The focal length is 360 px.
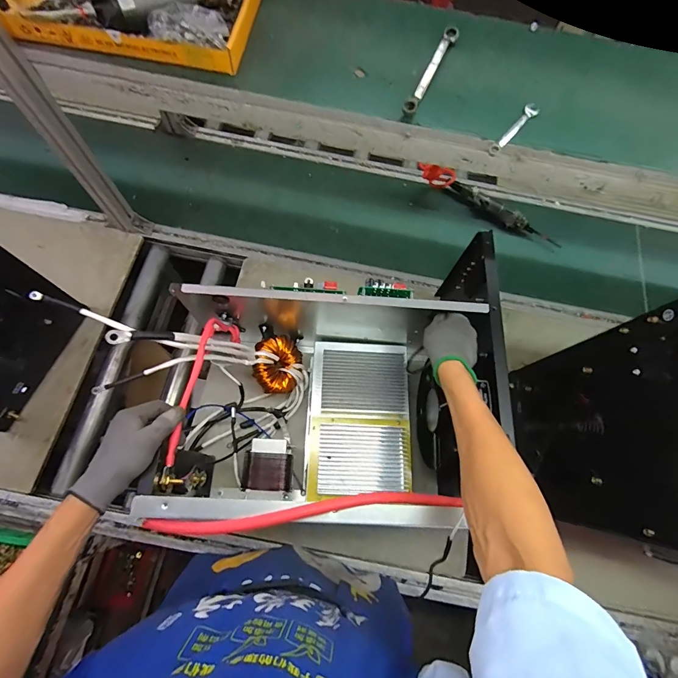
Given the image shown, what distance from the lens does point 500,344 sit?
0.555 metres

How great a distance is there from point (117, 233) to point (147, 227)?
75mm

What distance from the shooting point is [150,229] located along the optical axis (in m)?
0.904

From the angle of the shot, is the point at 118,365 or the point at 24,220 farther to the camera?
the point at 24,220

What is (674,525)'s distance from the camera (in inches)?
16.07

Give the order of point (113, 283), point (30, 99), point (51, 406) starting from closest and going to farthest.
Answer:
point (30, 99) → point (51, 406) → point (113, 283)

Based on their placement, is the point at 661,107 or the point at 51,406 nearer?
the point at 661,107

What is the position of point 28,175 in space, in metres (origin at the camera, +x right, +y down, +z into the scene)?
(-0.876, -0.462, 1.017)

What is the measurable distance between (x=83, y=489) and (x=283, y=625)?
27.5 cm

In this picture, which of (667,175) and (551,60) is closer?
(667,175)

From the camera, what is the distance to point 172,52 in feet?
1.741

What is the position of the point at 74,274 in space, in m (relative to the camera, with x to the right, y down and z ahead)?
(-0.647, -0.159, 0.884)

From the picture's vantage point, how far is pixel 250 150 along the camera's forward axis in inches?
39.85

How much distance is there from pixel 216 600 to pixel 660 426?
54.6 centimetres

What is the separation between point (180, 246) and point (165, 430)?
0.591 meters

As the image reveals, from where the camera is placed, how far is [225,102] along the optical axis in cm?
57.4

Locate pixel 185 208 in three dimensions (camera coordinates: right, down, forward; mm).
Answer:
(-404, -344, 950)

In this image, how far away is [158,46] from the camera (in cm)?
53.0

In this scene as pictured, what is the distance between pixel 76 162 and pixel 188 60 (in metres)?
0.356

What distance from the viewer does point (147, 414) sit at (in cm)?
48.6

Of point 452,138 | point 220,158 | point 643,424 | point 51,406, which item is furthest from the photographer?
point 220,158

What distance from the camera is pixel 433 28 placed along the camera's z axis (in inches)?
23.72

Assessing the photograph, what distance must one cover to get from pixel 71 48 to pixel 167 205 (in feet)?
1.342
